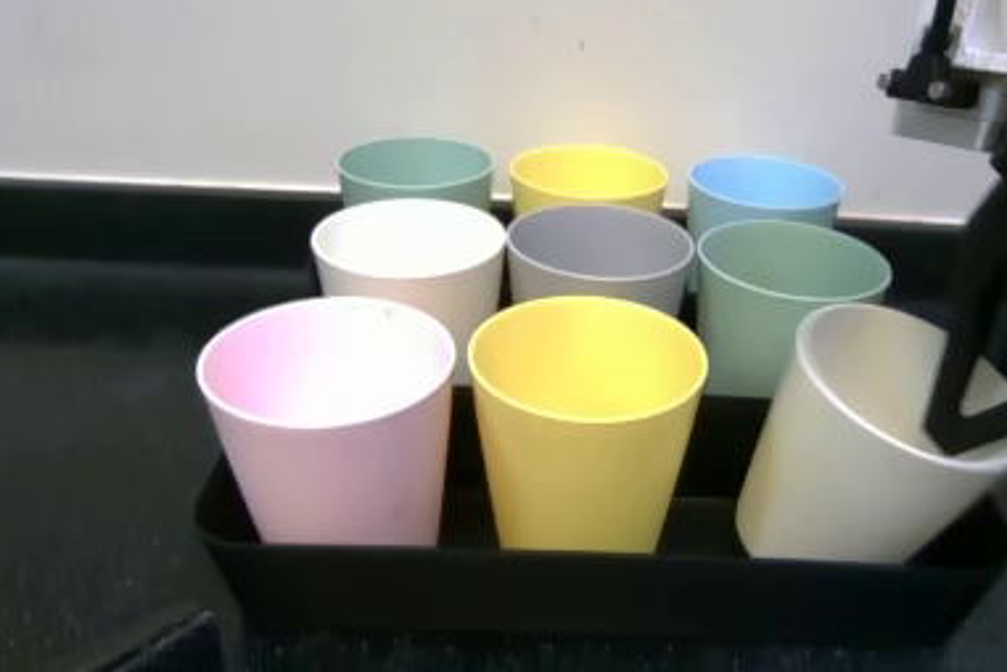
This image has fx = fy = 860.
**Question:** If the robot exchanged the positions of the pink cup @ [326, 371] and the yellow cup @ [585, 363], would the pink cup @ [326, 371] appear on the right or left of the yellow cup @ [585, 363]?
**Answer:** right

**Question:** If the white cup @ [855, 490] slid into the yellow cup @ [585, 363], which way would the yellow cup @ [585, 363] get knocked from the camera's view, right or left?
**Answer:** left

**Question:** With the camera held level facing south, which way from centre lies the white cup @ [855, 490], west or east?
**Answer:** west

